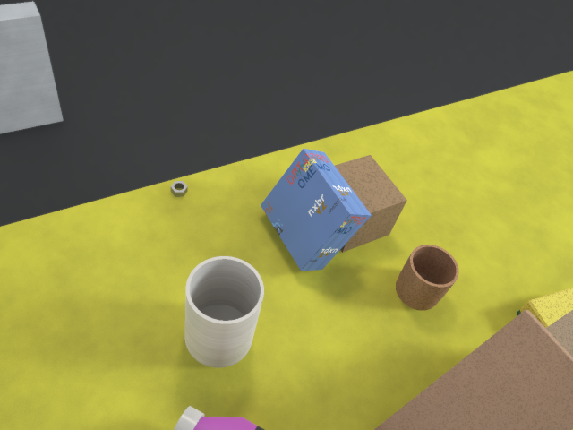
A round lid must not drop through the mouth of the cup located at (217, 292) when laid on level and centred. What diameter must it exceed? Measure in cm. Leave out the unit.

6

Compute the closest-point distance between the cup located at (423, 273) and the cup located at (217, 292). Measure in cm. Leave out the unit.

16

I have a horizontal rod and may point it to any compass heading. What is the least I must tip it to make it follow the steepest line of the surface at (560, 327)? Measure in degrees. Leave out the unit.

0

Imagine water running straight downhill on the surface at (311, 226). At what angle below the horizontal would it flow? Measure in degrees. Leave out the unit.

62

